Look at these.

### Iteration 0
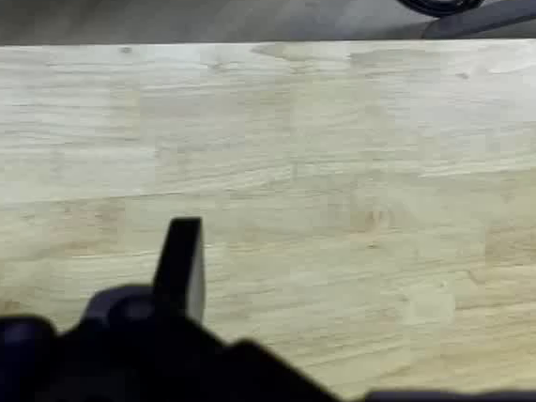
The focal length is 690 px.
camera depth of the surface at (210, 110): 0.643 meters
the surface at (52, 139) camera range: 0.610 meters
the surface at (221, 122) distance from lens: 0.646 meters

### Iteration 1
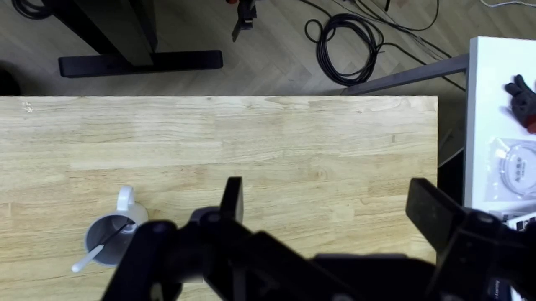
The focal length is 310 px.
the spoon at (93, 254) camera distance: 0.464 meters
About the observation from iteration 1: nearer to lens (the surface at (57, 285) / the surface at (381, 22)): the surface at (57, 285)
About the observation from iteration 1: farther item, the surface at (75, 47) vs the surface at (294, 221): the surface at (75, 47)
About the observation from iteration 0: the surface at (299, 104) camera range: 0.664 meters
